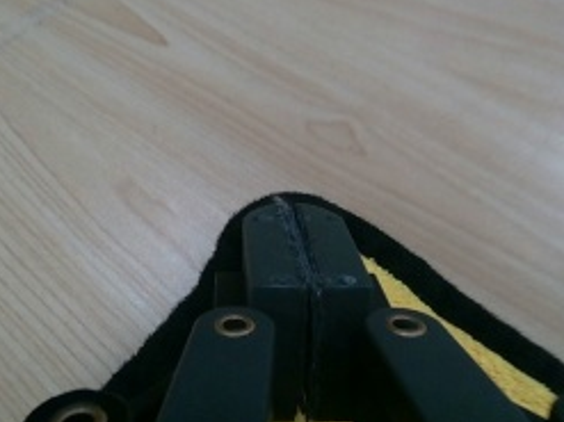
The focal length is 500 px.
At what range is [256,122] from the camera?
0.539ft

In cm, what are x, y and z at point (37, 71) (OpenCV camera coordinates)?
(-8.9, -5.1, 17.5)

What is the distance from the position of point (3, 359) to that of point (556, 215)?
6.18 inches

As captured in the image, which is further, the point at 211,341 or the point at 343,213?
the point at 343,213

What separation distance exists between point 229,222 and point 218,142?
0.030 m

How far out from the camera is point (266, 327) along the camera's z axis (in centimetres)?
7.1

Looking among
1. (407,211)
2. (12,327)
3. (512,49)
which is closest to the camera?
(12,327)

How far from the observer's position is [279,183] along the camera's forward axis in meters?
0.152

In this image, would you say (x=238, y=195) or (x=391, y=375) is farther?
(x=238, y=195)

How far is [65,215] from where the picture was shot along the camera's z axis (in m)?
0.144

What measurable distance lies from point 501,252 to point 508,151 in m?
0.037

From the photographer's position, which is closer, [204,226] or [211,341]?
[211,341]

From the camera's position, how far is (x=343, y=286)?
0.078m

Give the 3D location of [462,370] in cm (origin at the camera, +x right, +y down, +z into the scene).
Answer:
(2.2, 2.0, 6.3)

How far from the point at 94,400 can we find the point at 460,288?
0.338 ft

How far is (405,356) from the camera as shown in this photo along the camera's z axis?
0.214 ft

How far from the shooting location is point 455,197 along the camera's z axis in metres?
0.151

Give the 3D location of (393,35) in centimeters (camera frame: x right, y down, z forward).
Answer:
(4.1, -6.5, 18.8)

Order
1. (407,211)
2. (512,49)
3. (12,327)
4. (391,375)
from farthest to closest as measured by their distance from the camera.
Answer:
(512,49), (407,211), (12,327), (391,375)

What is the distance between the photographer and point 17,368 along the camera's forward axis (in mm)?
120

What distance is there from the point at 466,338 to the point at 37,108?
15.0 cm

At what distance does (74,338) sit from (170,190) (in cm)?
5.0

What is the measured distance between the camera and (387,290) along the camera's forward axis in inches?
4.41
